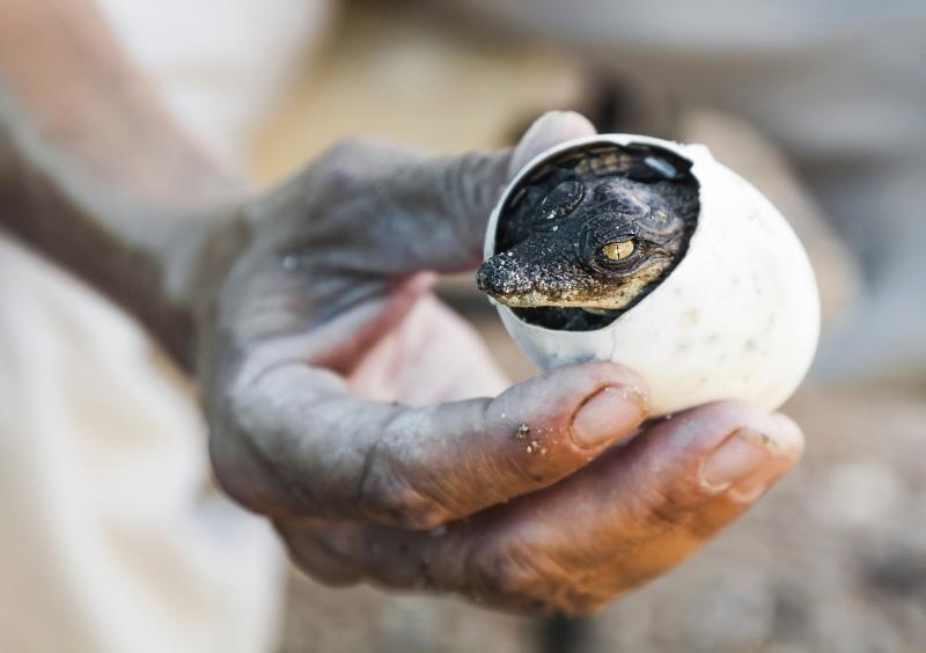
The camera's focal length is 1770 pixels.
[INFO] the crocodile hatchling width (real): 2.9 cm.
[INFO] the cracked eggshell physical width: 4.4 cm.
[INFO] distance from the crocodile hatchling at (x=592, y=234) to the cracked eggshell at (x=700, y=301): 2.2 cm.
